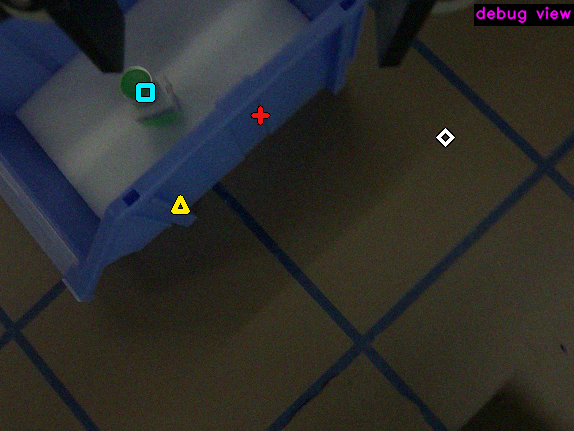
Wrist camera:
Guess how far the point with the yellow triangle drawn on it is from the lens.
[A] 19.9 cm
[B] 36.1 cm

[B] 36.1 cm

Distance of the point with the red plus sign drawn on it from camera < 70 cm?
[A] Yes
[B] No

[A] Yes

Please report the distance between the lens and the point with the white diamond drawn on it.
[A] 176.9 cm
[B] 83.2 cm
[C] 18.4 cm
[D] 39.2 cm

[D] 39.2 cm

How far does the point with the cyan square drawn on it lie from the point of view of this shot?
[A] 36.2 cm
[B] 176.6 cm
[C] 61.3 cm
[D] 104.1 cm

[A] 36.2 cm

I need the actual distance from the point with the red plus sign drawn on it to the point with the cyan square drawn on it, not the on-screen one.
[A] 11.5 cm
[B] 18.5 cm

[A] 11.5 cm

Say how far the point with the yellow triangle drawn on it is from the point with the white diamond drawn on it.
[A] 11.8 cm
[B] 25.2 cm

[B] 25.2 cm

